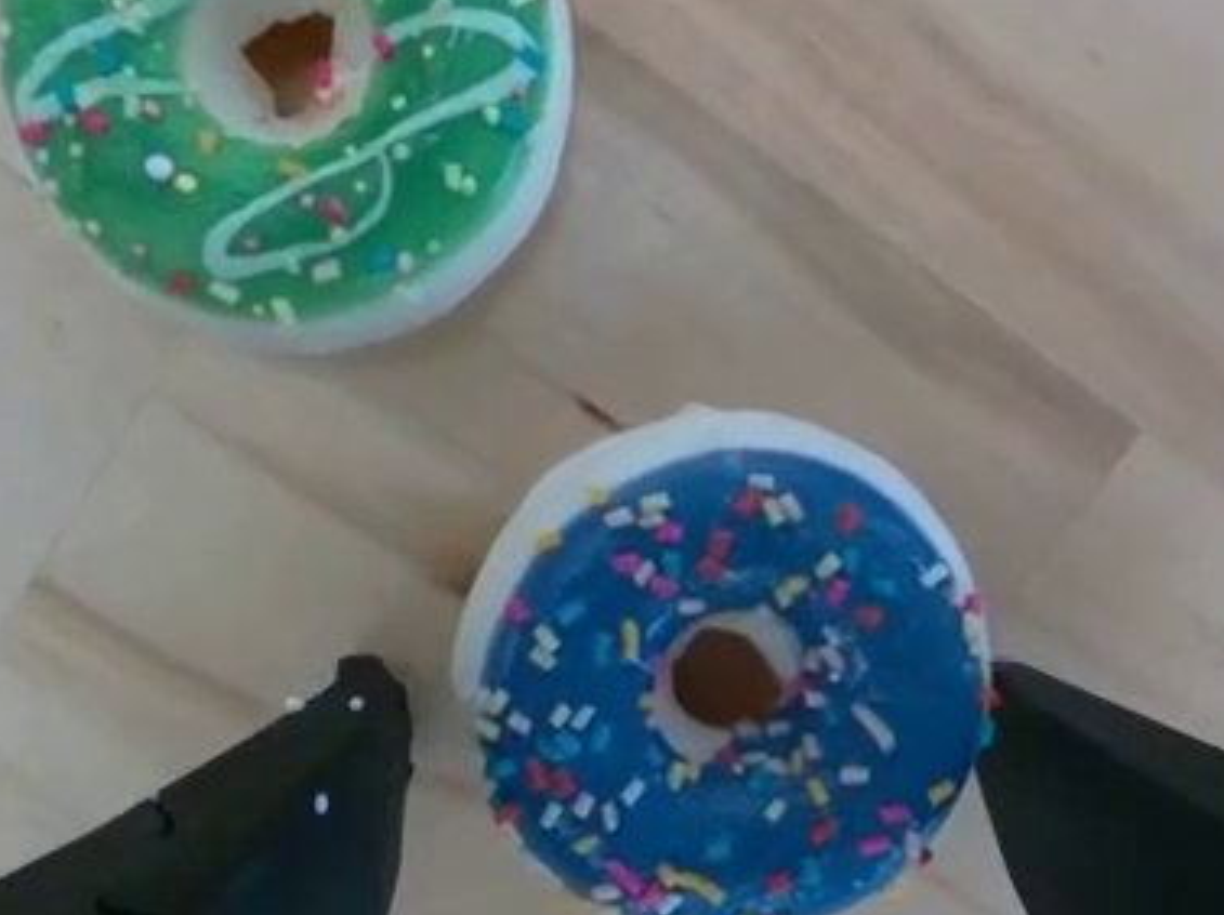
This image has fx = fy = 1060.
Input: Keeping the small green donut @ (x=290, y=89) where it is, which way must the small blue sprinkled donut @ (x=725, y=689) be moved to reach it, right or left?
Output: left
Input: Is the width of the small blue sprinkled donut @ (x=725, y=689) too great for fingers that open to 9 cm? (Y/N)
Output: N
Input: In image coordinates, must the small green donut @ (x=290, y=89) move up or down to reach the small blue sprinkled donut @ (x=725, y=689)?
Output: down
